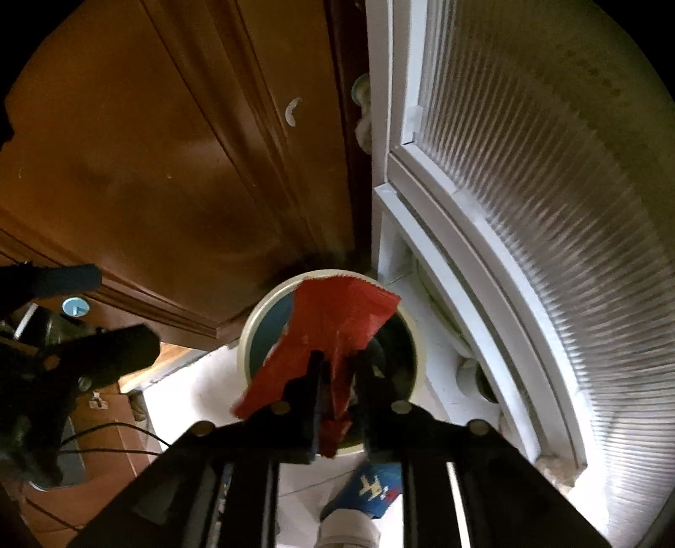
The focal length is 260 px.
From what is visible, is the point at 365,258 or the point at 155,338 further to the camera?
the point at 365,258

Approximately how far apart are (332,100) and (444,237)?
134mm

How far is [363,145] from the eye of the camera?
19.5cm

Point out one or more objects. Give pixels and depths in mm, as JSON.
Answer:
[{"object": "red wrapper", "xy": [338, 312], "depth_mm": 116}]

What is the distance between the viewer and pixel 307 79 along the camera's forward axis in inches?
5.34

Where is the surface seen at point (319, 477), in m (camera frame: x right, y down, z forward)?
(-0.039, 0.409, 0.448)

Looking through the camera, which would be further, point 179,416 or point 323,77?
point 179,416

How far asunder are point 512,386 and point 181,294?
348mm

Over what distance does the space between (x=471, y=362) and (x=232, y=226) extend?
376 millimetres

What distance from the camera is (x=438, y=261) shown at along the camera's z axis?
0.16 meters

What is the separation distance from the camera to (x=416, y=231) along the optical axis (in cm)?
16.6

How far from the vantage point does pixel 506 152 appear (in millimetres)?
81

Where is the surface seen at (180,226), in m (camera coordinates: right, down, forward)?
(-0.143, -0.056, 0.199)

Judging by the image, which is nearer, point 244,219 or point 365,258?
point 244,219

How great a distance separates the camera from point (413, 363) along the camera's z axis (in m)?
0.30

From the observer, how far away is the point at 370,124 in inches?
6.79

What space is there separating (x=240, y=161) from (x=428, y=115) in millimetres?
143

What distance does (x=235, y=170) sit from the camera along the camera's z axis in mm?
182
